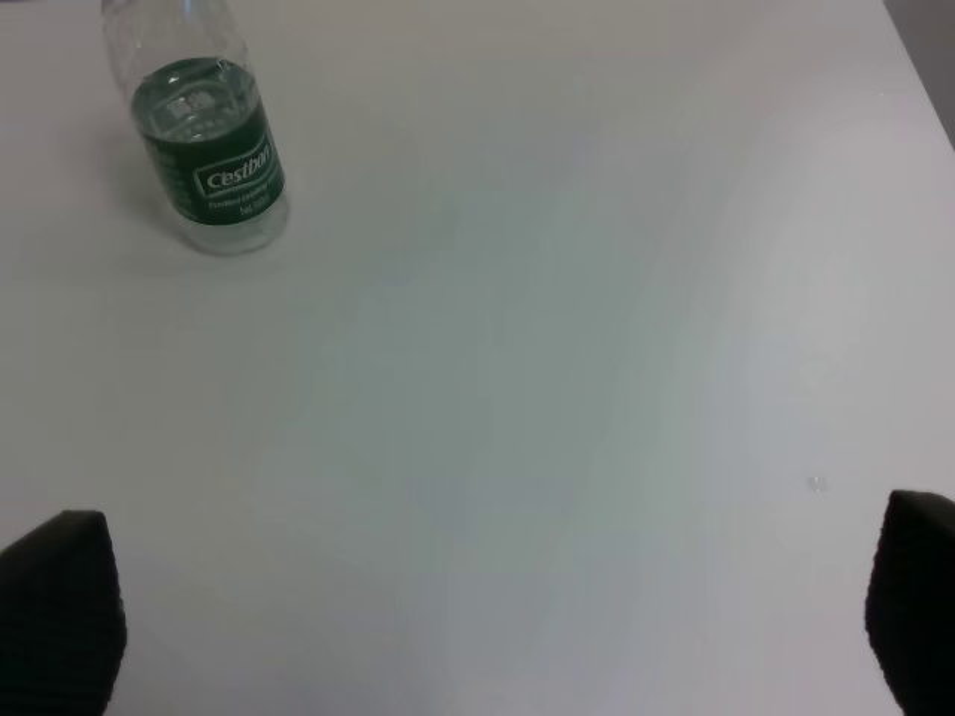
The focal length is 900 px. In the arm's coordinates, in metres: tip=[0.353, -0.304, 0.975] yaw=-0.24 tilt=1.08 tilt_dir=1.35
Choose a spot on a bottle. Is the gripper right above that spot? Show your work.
Bottle: pixel (202, 142)
Spot straight below the gripper: below the picture
Offset right in the picture ≈ -0.131 m
Offset up in the picture ≈ 0.282 m
Picture right, in the arm's axes = (cos(yaw), sin(yaw)) = (cos(-0.24), sin(-0.24)) = (0.971, -0.238)
Picture up, in the arm's axes = (-sin(yaw), cos(yaw)) = (0.238, 0.971)
Move = offset right · picture right + offset up · picture up = -0.131 · (0.971, -0.238) + 0.282 · (0.238, 0.971) = (-0.060, 0.305) m
Goal = tip + move = (0.353, -0.304) + (-0.060, 0.305) = (0.293, 0.001) m
Length of the move = √((-0.060)² + 0.305²) = 0.311 m
Lined up (within 0.02 m)? 0.311 ≥ 0.02, so no
